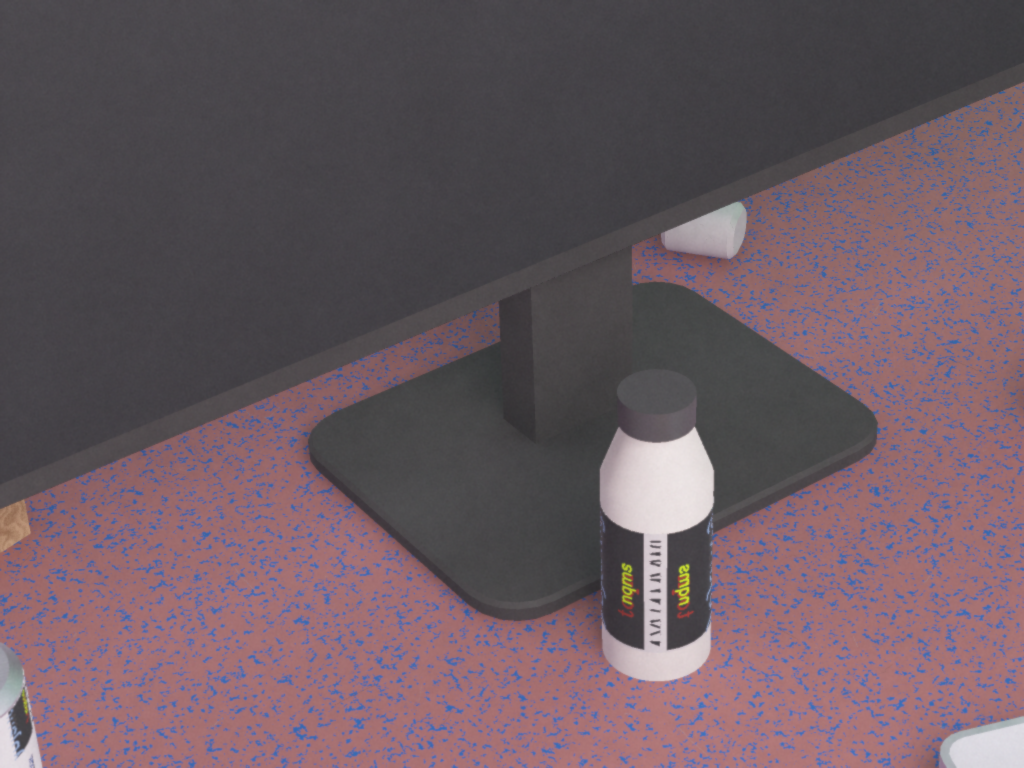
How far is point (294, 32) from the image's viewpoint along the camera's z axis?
89.5 centimetres

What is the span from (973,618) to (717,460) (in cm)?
14.0

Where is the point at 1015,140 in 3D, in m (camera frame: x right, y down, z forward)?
(0.273, -0.132, 1.322)

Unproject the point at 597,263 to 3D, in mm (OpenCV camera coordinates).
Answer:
(37, -52, 1061)

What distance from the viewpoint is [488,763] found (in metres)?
0.938

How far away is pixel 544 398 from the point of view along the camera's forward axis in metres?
1.080

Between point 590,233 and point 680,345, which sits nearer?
point 590,233

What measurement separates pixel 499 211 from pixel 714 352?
0.616 feet

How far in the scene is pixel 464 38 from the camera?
0.945m

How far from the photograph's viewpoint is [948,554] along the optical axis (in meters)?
1.033

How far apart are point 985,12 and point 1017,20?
0.081 ft

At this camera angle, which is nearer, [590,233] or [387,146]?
[387,146]

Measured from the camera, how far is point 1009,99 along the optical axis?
1.360 m

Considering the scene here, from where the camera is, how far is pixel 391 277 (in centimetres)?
97.9

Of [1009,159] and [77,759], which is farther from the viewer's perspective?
[1009,159]

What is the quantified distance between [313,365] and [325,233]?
59 mm

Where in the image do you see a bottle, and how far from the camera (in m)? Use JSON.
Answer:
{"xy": [656, 531], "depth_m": 0.930}

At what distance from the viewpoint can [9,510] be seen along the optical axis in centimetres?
105.0
